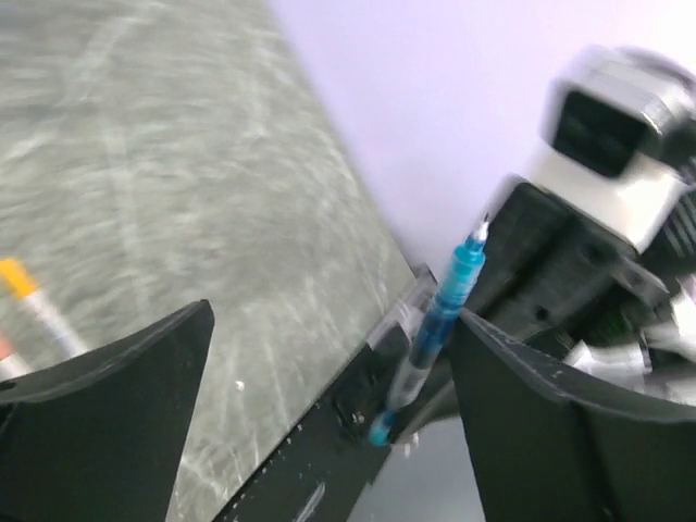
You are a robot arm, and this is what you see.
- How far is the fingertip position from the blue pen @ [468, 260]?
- about 5.9cm
